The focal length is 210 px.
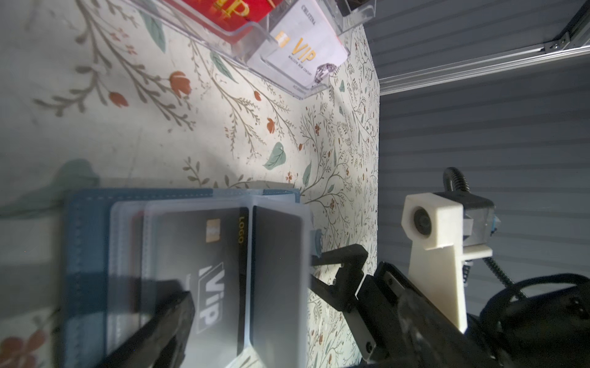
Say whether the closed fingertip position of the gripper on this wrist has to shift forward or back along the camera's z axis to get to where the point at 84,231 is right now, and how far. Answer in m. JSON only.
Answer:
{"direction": "back", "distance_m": 0.022}

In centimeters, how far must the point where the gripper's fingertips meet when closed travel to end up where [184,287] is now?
5.2

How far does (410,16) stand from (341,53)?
0.475 m

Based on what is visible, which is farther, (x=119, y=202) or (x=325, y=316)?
(x=325, y=316)

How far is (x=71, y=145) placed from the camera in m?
0.073

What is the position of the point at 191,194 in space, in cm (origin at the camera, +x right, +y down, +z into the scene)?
(-5.6, 0.5, 11.2)

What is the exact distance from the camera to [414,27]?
52.2cm

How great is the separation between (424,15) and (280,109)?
535 mm

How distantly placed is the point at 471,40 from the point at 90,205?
79.6cm

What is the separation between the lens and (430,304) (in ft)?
0.525

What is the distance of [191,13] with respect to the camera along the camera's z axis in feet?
0.349

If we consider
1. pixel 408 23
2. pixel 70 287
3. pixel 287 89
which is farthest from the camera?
pixel 408 23

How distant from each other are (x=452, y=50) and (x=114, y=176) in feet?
2.602

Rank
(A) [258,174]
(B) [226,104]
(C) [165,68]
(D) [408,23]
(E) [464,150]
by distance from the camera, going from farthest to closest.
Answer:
(E) [464,150], (D) [408,23], (A) [258,174], (B) [226,104], (C) [165,68]

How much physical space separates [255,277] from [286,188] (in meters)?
0.082

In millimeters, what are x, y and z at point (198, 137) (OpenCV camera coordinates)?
(-55, -25, 117)

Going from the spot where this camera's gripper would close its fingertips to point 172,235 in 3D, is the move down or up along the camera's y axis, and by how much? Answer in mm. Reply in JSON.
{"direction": "up", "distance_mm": 29}

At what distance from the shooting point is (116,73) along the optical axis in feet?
0.278

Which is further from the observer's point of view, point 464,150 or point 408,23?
point 464,150

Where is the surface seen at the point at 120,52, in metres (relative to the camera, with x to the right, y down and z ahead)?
(-0.072, -0.051, 0.086)

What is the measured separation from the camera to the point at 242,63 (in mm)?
143

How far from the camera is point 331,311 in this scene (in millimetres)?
301

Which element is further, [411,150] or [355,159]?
[411,150]

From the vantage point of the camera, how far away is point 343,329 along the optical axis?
35.1 cm

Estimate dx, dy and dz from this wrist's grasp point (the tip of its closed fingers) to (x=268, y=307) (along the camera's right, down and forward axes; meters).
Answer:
(-0.016, 0.019, 0.032)

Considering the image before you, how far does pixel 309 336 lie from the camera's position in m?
0.241

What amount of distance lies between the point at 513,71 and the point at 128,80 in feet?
2.863
